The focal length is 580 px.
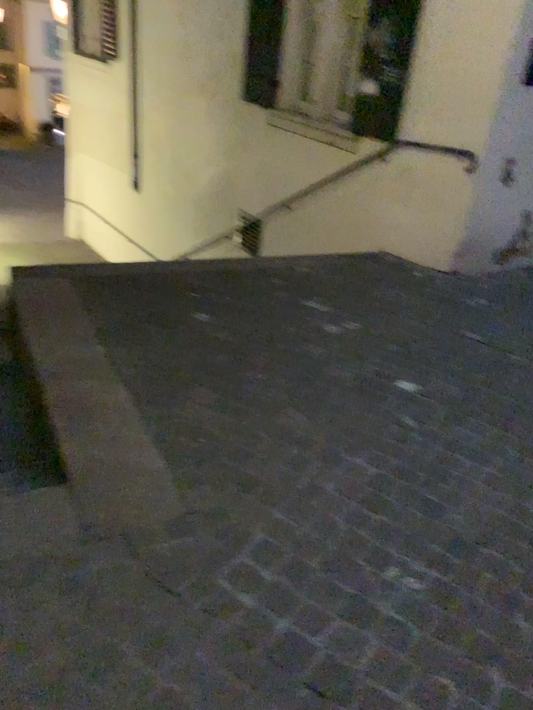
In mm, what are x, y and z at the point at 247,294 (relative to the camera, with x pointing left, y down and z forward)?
(117, -338, 3701)

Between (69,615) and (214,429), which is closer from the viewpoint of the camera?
(69,615)

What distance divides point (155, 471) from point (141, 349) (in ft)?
3.16

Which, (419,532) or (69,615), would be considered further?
(419,532)

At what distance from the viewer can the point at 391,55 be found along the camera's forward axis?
4430 millimetres

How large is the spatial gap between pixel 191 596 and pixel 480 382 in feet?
6.11

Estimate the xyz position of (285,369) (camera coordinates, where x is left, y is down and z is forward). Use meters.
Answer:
(-0.10, 0.10, 2.81)

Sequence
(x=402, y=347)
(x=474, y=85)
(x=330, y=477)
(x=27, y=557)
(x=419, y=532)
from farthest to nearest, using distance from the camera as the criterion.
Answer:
1. (x=474, y=85)
2. (x=402, y=347)
3. (x=330, y=477)
4. (x=419, y=532)
5. (x=27, y=557)

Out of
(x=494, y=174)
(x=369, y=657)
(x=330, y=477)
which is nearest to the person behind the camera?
(x=369, y=657)

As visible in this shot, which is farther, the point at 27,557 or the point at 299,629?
the point at 27,557

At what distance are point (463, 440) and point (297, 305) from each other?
1487 mm

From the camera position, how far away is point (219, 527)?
1820mm

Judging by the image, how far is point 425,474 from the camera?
85.4 inches

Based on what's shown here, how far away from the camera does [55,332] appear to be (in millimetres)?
2951

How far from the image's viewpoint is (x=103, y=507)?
186cm

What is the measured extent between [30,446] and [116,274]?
1.33 metres

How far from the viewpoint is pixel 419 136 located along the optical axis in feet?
14.1

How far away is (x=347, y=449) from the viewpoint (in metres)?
2.26

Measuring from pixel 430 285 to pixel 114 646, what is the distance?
3.32m

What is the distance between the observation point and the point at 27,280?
3553 millimetres

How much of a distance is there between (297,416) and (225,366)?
516 mm

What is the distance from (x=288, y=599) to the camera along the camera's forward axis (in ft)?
5.24

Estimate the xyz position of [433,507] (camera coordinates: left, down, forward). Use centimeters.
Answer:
(-58, 55, 201)
